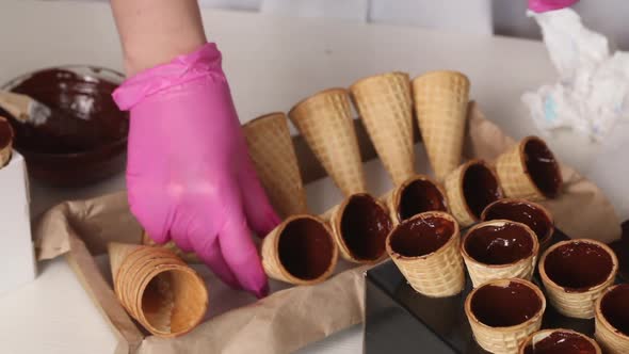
From the image, the width of the pink latex glove at pixel <196, 167> is estimated at 90 millimeters.
The camera depth at the cone rim at pixel <587, 290> is 793 millimeters.
From one end to the other, the cone rim at pixel <587, 290> is roughly 48 millimeters.
